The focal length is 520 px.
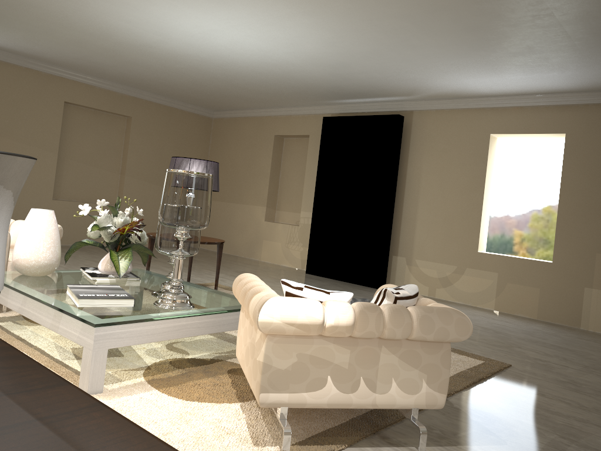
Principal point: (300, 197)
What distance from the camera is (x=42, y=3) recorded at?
4478 millimetres

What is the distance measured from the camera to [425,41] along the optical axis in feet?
14.2

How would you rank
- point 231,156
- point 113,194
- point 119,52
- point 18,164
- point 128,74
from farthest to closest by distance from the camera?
point 231,156
point 113,194
point 128,74
point 119,52
point 18,164

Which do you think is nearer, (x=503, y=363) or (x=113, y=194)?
(x=503, y=363)

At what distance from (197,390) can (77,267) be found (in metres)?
3.60

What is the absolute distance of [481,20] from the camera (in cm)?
375

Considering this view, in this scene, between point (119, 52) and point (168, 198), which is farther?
point (119, 52)

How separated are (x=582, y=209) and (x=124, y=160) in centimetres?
609

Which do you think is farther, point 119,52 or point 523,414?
point 119,52

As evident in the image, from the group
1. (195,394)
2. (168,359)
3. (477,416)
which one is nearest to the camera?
(195,394)

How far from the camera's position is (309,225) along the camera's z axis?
741 centimetres

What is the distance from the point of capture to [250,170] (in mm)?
8263

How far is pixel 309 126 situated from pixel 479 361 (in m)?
4.80

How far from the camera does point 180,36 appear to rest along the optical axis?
4940 mm

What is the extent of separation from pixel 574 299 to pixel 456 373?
2806mm

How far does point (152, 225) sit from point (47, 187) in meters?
1.74

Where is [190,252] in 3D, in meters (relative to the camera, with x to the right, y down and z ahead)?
(-0.60, 0.30, 2.81)

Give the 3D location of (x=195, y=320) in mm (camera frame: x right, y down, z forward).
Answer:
(-511, 598, 2521)

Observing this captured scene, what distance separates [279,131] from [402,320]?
6254 millimetres

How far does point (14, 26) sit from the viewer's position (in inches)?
207

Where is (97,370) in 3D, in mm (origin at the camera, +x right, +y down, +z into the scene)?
(-838, 713, 2147)

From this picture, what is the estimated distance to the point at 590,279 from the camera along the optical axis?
5.11m

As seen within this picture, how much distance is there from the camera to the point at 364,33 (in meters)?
4.30
